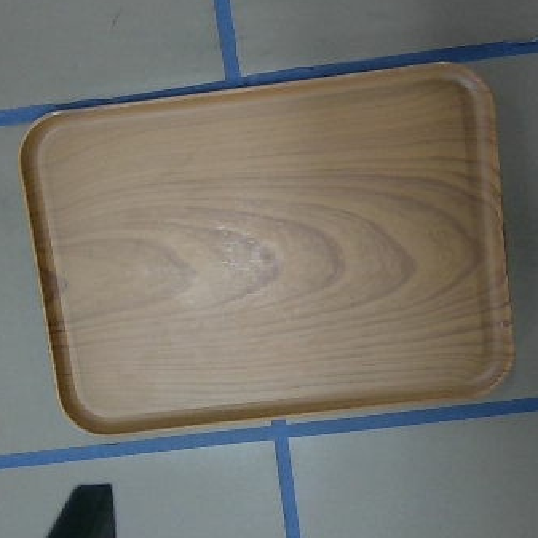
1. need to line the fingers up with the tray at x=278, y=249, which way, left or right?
left
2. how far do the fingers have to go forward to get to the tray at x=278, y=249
0.335 m
